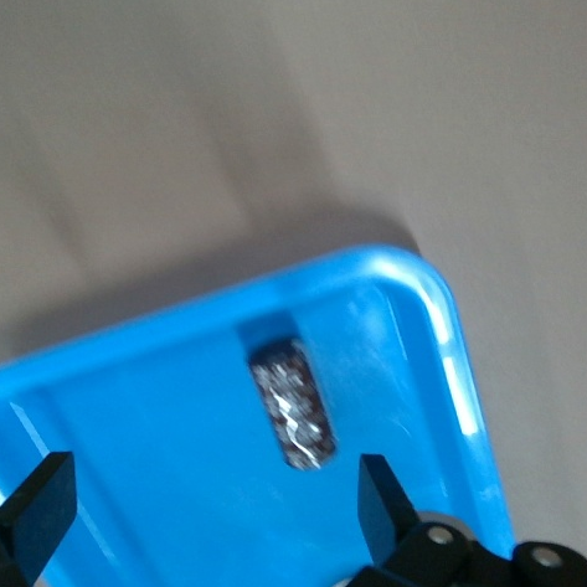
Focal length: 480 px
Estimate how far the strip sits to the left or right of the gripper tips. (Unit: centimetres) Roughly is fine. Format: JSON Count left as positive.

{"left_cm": -3}

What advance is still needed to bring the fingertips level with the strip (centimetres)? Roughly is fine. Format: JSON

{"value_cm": 6}

